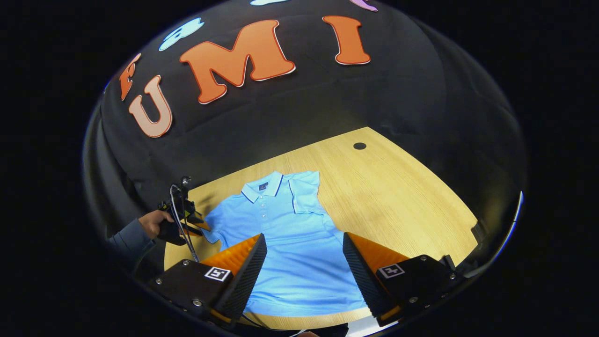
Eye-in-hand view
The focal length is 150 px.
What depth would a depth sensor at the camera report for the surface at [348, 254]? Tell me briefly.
114 mm, roughly.
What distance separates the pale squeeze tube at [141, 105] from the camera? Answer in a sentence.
I don't see any pale squeeze tube in this image.
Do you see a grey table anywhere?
No
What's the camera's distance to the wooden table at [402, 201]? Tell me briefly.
Depth: 329 mm.
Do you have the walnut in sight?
No
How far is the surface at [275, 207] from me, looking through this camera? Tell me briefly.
424 mm, roughly.
